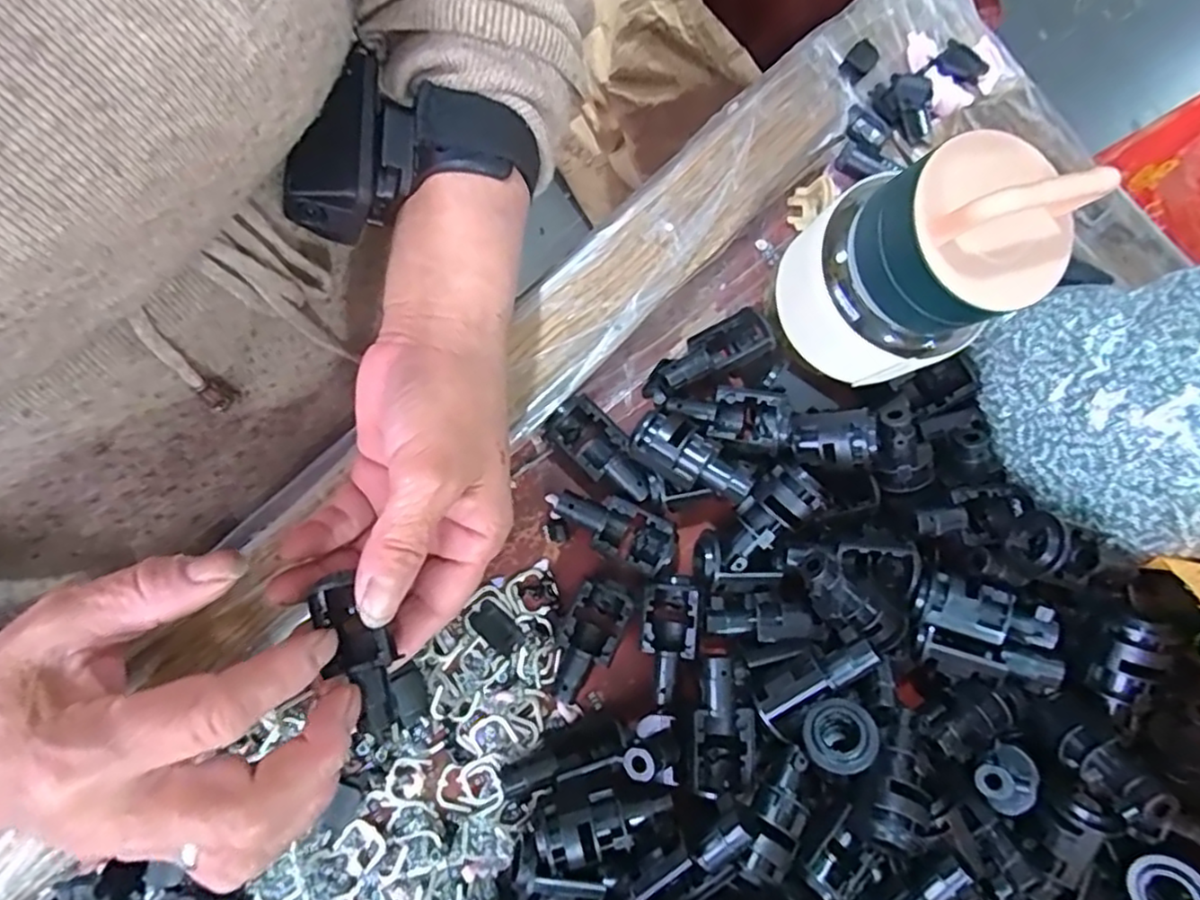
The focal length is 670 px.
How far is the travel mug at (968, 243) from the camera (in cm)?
24.8
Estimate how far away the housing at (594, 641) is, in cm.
28.4
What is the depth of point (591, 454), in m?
0.28
